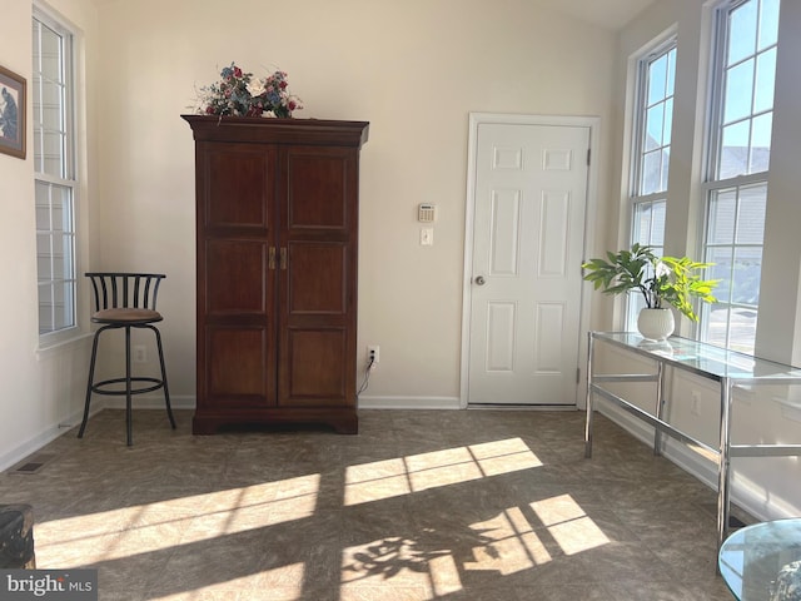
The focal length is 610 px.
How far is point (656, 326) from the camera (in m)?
3.127
